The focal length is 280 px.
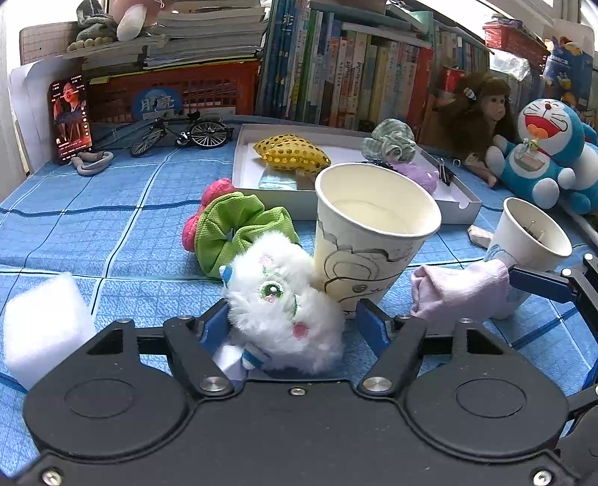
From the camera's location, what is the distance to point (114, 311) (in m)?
0.166

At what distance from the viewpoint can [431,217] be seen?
15.2 centimetres

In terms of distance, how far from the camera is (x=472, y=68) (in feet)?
1.685

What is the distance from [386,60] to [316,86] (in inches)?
6.68

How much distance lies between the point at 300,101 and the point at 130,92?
33.8 centimetres

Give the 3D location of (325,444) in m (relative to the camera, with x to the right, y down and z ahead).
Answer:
(0.005, 0.040, 0.042)

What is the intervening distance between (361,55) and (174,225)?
490mm

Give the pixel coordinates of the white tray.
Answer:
(463,200)

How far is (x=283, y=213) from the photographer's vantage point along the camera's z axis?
0.682 feet

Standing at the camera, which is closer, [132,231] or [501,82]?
[132,231]

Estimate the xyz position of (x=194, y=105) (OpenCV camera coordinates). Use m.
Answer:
(-0.188, -0.238, 0.449)

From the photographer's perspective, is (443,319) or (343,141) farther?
(343,141)

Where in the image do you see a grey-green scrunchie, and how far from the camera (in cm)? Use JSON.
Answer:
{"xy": [390, 144], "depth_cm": 35.7}

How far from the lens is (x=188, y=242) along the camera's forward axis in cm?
19.4

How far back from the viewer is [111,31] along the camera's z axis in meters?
0.331

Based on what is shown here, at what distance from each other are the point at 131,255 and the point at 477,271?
270mm

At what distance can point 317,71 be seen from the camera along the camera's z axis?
48.3cm

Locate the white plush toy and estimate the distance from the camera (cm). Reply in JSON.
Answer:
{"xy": [284, 307], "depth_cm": 14.4}

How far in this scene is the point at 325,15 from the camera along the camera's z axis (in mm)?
410

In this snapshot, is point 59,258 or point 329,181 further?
point 59,258
